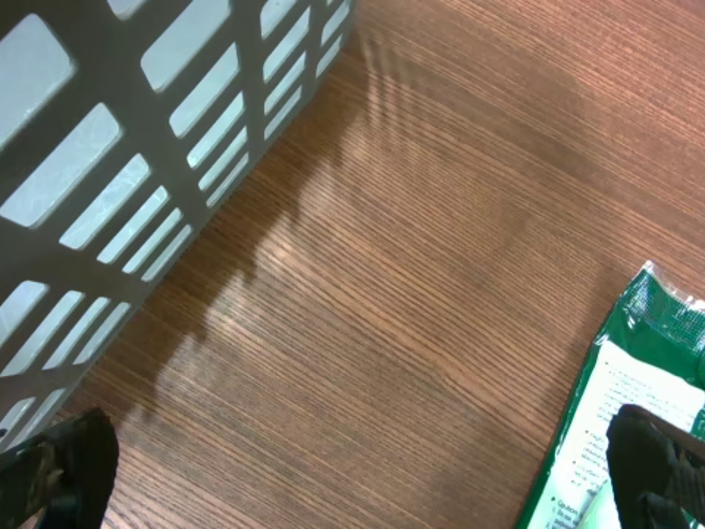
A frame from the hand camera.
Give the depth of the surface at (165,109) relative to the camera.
around 0.112 m

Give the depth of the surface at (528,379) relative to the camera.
around 0.229 m

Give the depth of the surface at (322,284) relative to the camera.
around 0.232 m

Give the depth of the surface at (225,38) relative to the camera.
around 0.115 m

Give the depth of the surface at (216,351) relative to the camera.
around 0.222 m

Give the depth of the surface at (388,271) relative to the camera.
around 0.236 m

